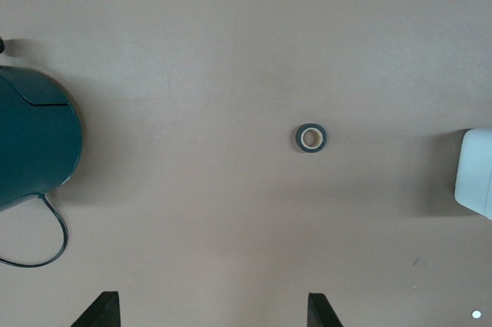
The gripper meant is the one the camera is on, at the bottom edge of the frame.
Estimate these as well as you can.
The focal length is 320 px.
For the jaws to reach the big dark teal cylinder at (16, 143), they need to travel 11 inches left, 4 inches up and 11 inches forward.
